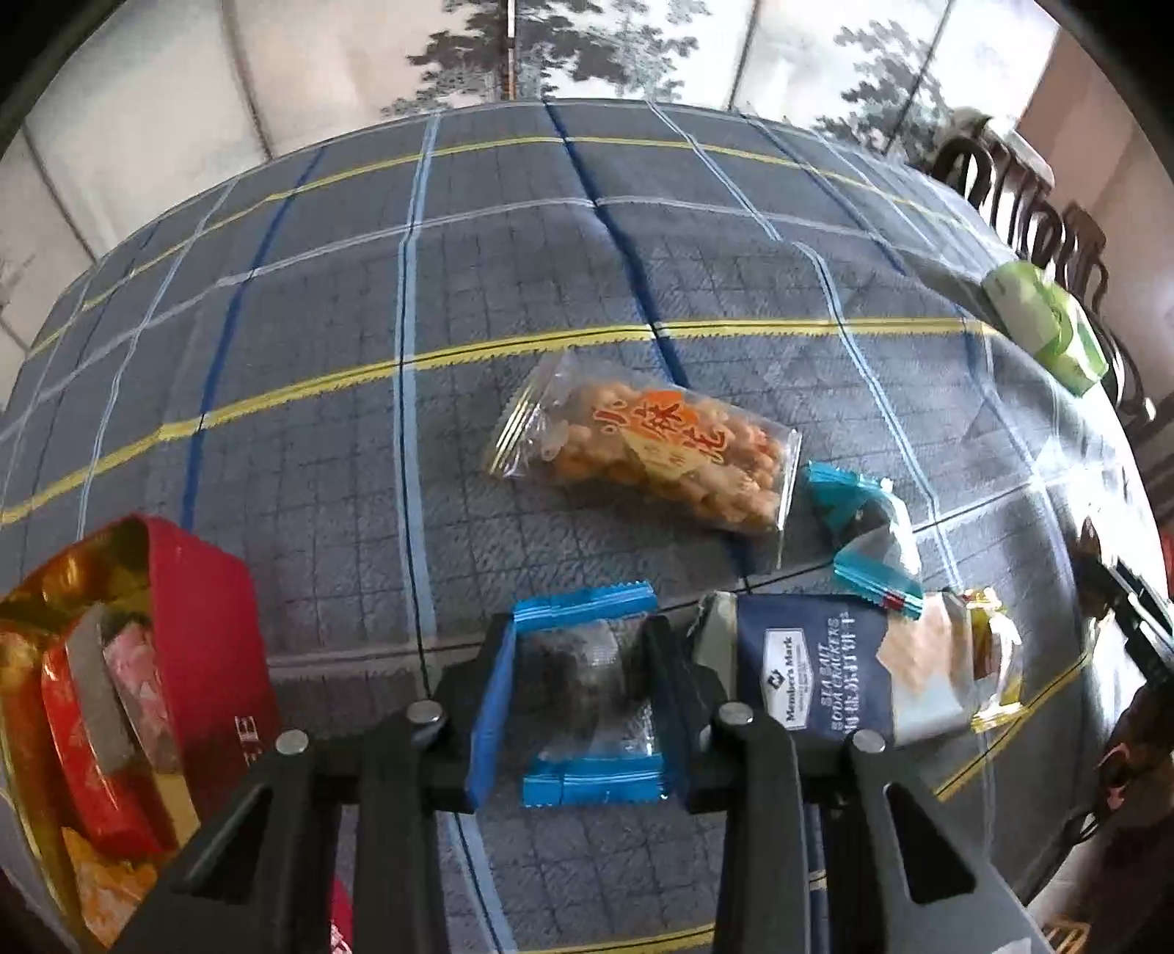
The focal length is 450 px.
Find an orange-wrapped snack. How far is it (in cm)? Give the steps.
Position in the image: (580, 419)
Edge pixels: (508, 406), (795, 473)
Span in the image = √((795 - 508)² + (473 - 406)²) = 295 px
Actual span ≈ 9.9 cm
Depth = focal length · actual span / span in the image = 450 · 9.9 / 295 = 15.1 cm
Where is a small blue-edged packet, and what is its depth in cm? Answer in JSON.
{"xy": [878, 561], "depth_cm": 11.8}
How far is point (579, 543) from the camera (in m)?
0.14
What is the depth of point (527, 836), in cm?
10.4
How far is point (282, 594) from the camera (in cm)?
12.6
